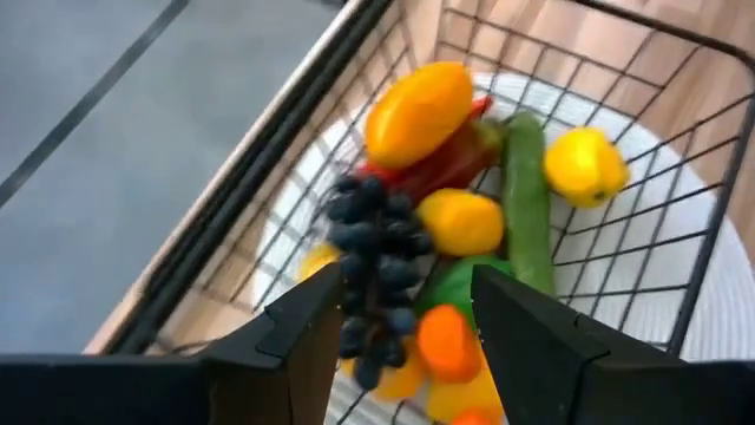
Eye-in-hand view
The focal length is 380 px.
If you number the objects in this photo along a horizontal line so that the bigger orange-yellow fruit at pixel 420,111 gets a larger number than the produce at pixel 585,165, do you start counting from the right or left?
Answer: Right.
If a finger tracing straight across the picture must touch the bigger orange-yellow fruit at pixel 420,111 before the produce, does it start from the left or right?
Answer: Left.
